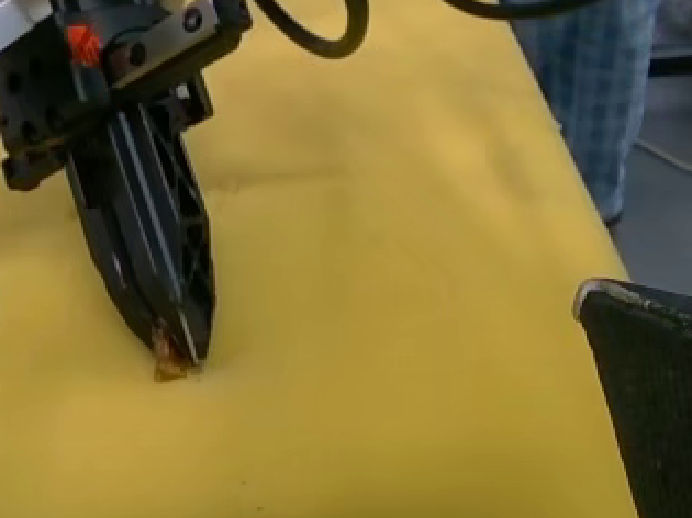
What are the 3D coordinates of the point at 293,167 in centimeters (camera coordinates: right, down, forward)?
(-1.9, -3.2, 30.9)

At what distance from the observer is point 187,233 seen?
24.3 cm

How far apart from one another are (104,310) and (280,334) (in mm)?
54

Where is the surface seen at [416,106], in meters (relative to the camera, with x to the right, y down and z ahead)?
(0.026, -0.057, 0.337)

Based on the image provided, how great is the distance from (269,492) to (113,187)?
0.094 meters

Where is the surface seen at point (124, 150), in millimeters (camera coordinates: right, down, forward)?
(-61, -30, 235)

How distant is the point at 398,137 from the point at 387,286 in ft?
0.270

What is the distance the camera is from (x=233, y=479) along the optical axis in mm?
206

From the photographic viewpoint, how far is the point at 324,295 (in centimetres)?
25.5

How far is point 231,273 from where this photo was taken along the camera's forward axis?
0.264m

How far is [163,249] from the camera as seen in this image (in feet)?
0.761

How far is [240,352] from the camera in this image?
23.8cm

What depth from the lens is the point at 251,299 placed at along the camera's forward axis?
0.837ft

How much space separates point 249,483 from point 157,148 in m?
0.097

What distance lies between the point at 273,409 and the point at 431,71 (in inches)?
7.18

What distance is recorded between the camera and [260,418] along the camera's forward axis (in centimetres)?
22.0

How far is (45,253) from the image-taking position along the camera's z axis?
0.907 feet

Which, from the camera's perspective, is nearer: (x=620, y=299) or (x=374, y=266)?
(x=620, y=299)

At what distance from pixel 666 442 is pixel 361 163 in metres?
0.225
